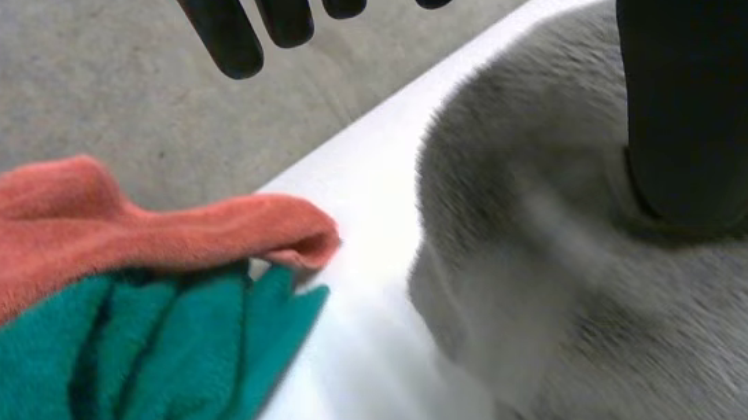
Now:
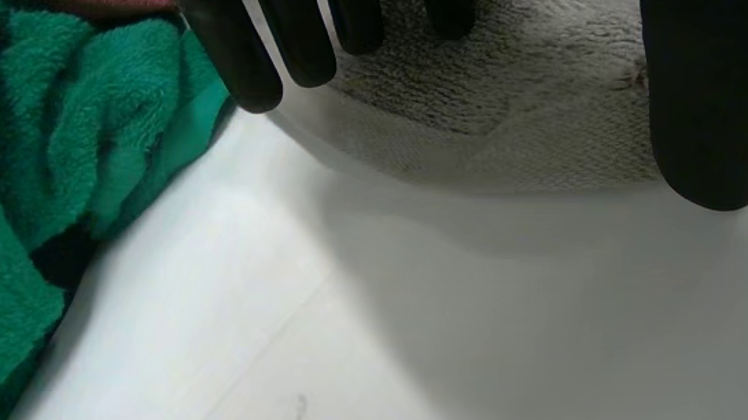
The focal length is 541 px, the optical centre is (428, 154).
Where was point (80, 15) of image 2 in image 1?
[169, 280]
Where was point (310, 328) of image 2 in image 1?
out of view
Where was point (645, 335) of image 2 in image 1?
out of view
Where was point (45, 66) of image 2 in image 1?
[132, 351]
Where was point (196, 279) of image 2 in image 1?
out of view
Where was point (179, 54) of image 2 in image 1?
[240, 327]
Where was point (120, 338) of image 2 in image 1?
out of view
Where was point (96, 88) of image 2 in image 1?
[169, 388]
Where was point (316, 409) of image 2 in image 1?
out of view
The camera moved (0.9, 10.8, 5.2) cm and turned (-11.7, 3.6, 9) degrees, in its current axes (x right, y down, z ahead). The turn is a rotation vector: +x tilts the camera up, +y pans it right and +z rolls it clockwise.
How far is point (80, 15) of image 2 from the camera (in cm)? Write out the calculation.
In image 1: (169, 280)
Lens distortion: small
Corrected for the turn = (169, 280) rotated by (11.7, -3.6, -9) degrees = (150, 211)
Shift in y = 211 − 15 = 196 px
Pixels from centre = 211 − 154 = 57 px
Depth = (focal length × move down − pixels from centre × move ahead) / shift = (541 × 10.8 − 57 × 5.2) / 196 = (5842.8 − 296.4) / 196 = 5546.4 / 196 = 28.3 cm
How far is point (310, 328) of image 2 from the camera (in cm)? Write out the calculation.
In image 1: out of view, so can't triangulate
Depth by eye ≈ 16.3 cm
